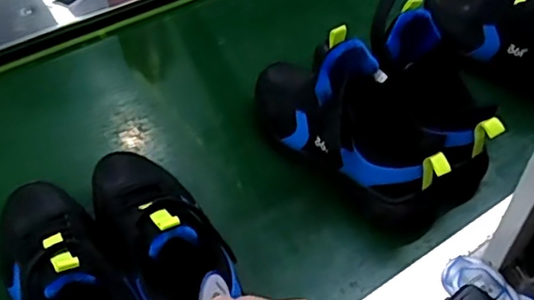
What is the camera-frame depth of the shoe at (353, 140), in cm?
64.3
